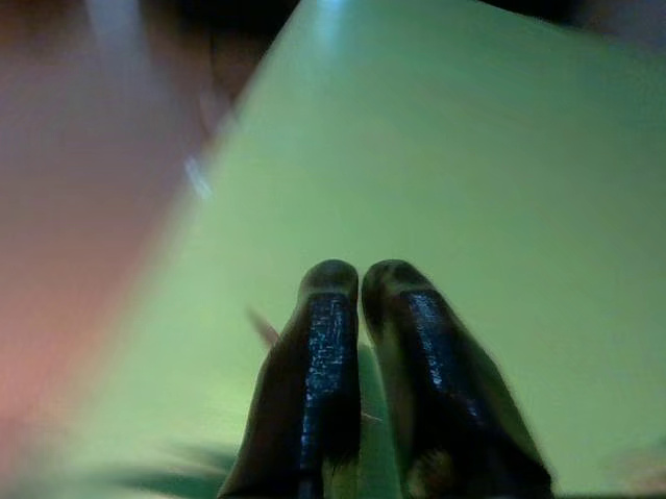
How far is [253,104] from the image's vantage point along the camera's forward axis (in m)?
0.242

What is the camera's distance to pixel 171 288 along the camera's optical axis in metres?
0.157

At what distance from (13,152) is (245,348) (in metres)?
1.006

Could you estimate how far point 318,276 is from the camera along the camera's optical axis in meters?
0.091

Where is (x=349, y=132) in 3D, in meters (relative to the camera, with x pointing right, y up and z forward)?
(0.009, 0.068, 0.242)

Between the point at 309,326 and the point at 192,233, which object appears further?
the point at 192,233

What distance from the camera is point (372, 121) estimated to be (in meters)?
0.254

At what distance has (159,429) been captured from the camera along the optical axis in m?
0.125

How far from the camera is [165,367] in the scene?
138 mm

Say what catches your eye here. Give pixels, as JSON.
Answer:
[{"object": "green table", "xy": [491, 155]}]

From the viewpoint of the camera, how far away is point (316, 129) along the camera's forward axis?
238mm

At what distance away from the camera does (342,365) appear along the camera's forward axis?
0.063 m

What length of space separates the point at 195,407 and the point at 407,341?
3.55 inches

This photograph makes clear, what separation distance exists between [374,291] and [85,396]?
100mm

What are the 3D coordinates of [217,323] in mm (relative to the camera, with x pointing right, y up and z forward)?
(-42, -27, 151)

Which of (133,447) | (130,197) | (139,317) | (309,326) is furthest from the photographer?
(130,197)

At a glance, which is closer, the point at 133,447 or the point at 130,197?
the point at 133,447
